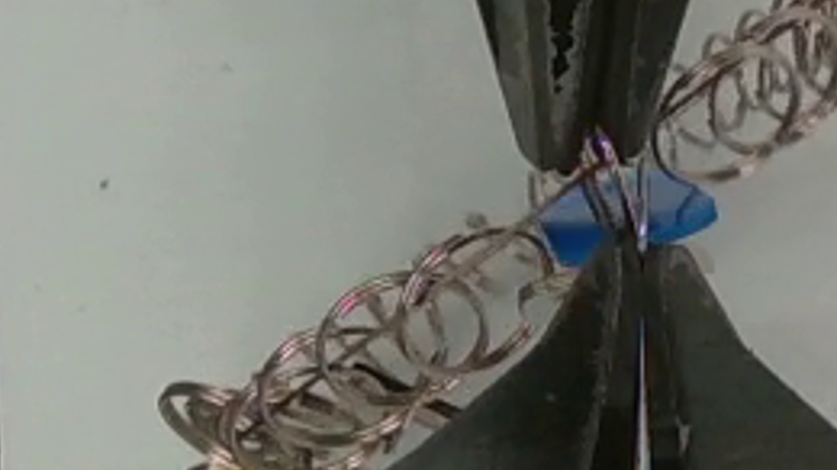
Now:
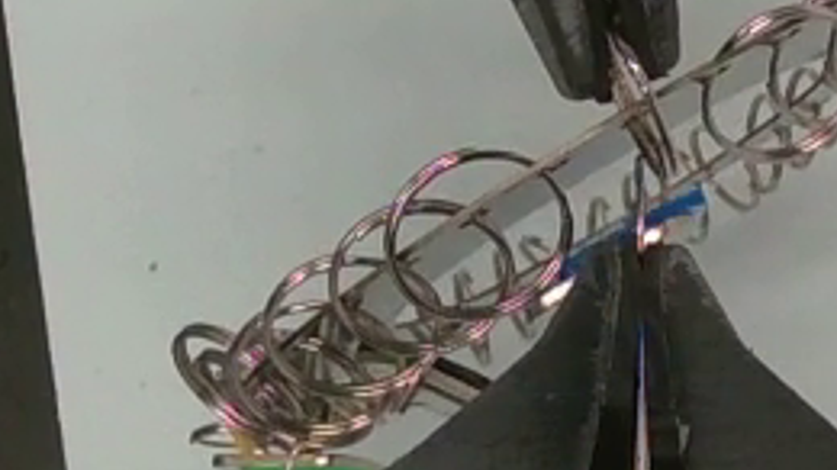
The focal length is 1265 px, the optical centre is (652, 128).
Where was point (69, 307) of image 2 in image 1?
[10, 219]
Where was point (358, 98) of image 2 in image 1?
[337, 24]
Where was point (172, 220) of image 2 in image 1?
[127, 136]
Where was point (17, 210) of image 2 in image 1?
out of view
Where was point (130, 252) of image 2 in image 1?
[80, 166]
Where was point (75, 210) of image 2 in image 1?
[24, 116]
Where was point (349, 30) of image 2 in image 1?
out of view
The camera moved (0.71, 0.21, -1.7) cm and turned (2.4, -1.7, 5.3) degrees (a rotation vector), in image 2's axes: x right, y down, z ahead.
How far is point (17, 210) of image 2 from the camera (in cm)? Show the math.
In image 1: out of view, so can't triangulate
Depth ≈ 32.1 cm
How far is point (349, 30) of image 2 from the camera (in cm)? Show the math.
In image 1: out of view, so can't triangulate
Depth ≈ 35.2 cm
